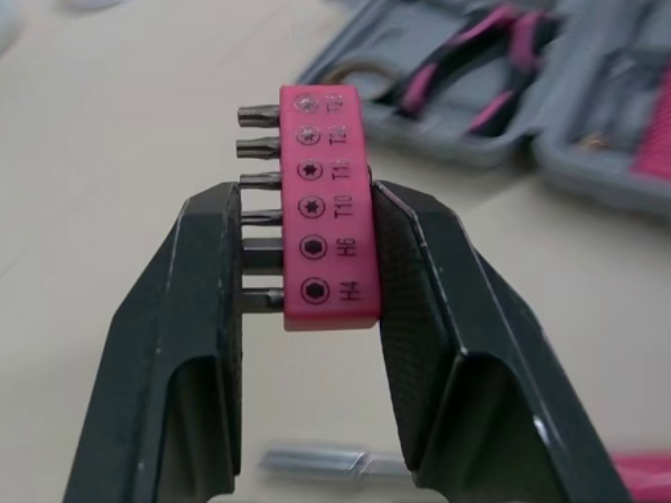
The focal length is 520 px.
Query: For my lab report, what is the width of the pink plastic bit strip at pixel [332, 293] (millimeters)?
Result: 15 millimeters
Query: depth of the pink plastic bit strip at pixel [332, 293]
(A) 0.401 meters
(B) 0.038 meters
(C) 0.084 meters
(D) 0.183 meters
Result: C
